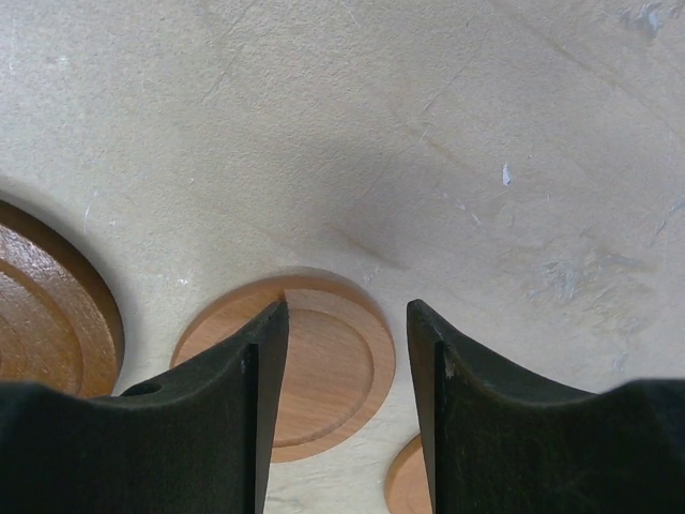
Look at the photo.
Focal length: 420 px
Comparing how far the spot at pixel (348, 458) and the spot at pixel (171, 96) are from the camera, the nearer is the spot at pixel (171, 96).
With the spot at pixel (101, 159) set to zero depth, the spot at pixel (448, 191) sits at 3.1 cm.
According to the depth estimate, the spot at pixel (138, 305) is 14.6 cm from the camera.
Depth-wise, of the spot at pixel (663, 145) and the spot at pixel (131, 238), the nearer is the spot at pixel (131, 238).
